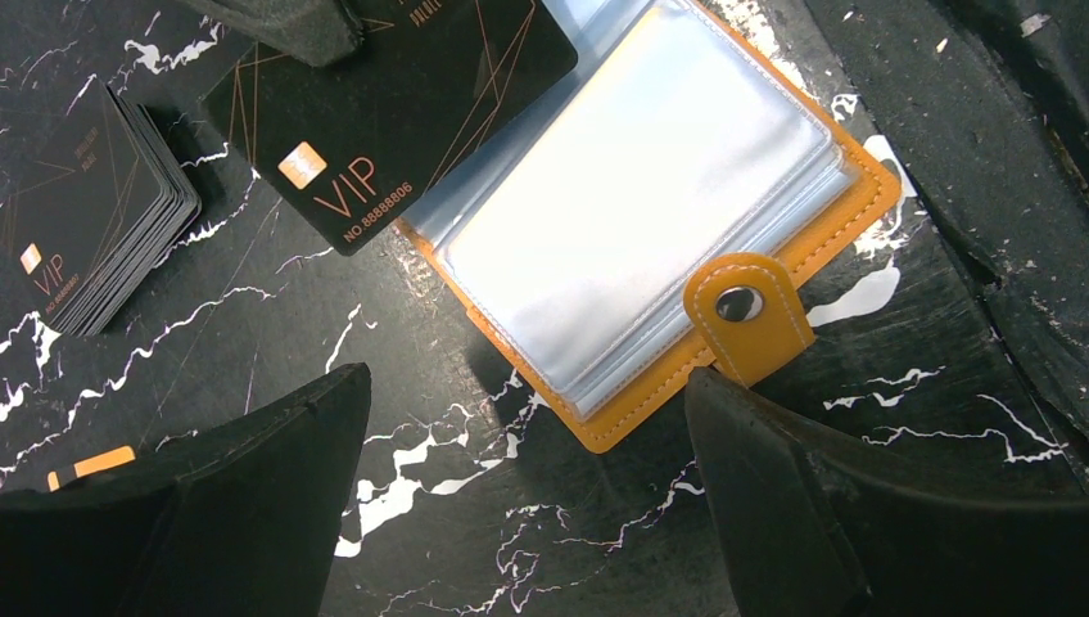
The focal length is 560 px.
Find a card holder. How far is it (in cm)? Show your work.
Pixel: (690, 172)
Opposite edges: (556, 109), (785, 361)
Apparent size = sqrt((785 - 556)**2 + (361 - 109)**2) = 341 px
Actual size ~ 8.6 cm
Distance from the camera = focal length * actual size / apparent size = 560 * 8.6 / 341 = 14.1 cm
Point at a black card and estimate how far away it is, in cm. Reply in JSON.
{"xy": [353, 131], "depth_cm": 14.3}
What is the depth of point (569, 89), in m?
0.150
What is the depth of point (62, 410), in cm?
24.7
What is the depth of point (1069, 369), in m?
0.127
